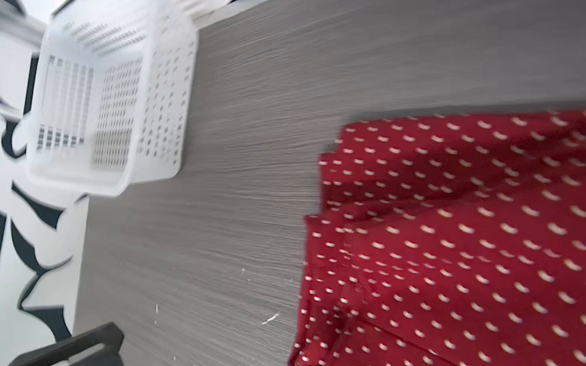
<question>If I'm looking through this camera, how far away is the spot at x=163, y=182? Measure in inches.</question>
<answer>Its depth is about 18.3in.</answer>
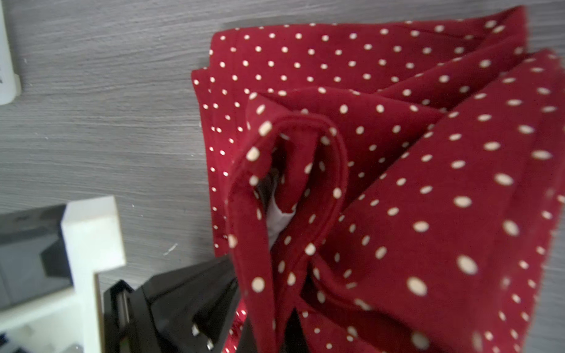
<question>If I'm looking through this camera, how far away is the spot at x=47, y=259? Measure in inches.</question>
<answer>Its depth is about 3.1in.</answer>
